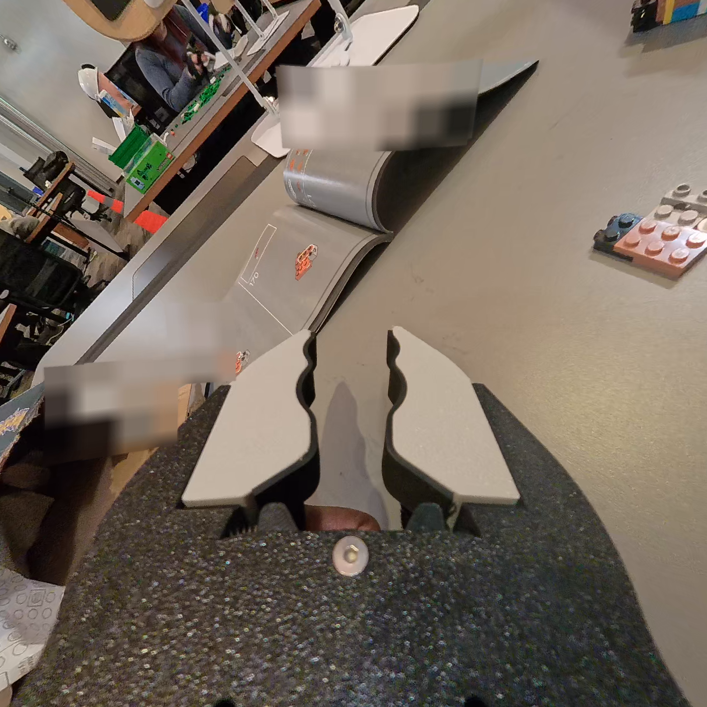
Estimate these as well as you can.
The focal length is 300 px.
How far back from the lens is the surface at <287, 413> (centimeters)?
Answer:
8.3 centimeters
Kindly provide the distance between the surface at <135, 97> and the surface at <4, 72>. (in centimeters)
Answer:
508.7 centimeters
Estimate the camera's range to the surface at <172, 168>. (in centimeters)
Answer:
128.8 centimeters
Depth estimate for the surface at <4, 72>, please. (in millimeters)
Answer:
4903 millimeters
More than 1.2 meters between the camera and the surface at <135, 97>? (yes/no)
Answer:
Yes
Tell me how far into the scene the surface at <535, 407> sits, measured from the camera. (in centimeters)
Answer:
12.3 centimeters
